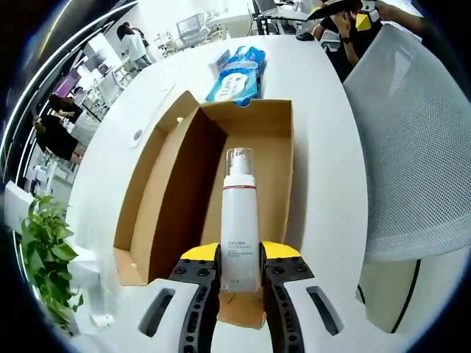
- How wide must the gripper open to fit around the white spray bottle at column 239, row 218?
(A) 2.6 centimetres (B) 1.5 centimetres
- (A) 2.6 centimetres
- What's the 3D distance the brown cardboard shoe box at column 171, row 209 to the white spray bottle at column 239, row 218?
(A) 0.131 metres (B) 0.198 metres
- (A) 0.131 metres
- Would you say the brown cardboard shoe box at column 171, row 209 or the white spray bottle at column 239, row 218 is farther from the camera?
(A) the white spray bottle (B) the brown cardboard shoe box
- (B) the brown cardboard shoe box
